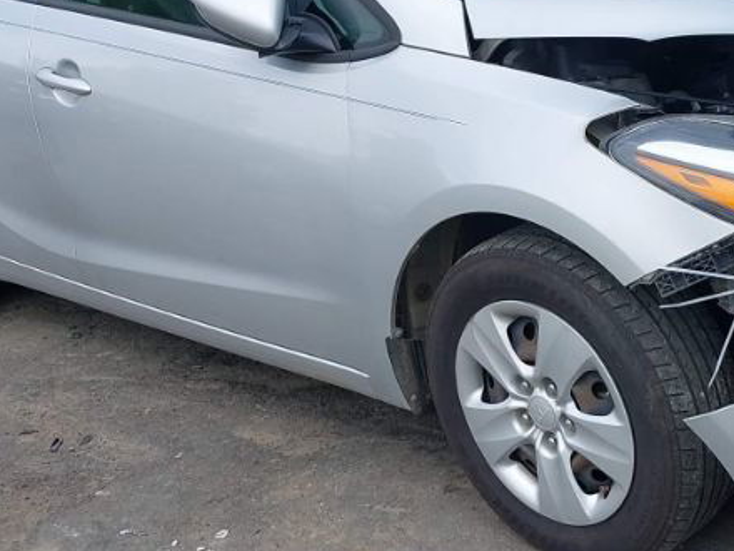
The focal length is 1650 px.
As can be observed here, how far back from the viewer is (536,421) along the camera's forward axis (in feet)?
11.8

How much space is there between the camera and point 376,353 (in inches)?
157

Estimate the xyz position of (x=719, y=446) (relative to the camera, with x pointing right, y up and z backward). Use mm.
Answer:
(690, -337, -3198)

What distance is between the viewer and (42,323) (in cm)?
586

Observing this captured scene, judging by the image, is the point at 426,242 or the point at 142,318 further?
the point at 142,318

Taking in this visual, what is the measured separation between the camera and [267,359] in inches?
173

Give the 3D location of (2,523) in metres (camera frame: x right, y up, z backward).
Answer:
(-0.93, -0.63, -4.41)

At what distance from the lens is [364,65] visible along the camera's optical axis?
3818 mm

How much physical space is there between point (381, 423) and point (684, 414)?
4.95 ft

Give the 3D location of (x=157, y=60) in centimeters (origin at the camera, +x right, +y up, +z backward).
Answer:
(-54, 56, -434)

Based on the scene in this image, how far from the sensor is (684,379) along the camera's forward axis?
324 centimetres

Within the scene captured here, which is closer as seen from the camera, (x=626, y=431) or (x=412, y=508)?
(x=626, y=431)

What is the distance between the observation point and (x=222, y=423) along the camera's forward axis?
4.79 metres

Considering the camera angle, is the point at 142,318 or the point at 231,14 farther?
the point at 142,318

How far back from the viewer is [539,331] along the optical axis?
3.48 metres

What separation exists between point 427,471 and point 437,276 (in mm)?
642

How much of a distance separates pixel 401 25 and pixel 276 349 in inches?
38.9

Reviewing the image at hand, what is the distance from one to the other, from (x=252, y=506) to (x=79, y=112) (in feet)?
3.92

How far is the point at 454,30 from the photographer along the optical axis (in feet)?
12.1

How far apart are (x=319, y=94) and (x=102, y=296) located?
4.24 ft

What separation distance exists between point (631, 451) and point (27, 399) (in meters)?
2.41
